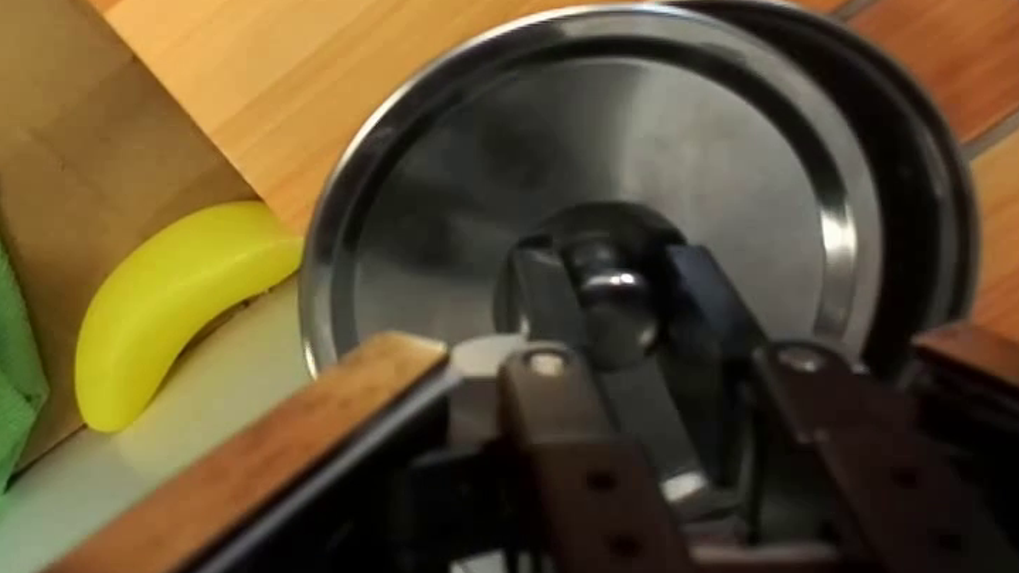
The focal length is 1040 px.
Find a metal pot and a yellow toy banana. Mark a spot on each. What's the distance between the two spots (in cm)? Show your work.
Metal pot: pixel (947, 193), depth: about 16.9 cm
Yellow toy banana: pixel (167, 305), depth: about 29.5 cm
Difference across the image: about 16.4 cm
Depth difference = 29.5 - 16.9 = 12.6 cm
Total distance = sqrt(difference across the image^2 + depth difference^2) = sqrt(16.4^2 + 12.6^2) = 20.7 cm
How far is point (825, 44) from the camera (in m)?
0.164
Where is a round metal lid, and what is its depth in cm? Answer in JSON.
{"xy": [451, 193], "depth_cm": 17.7}
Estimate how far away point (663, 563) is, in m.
0.084
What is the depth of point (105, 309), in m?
0.299
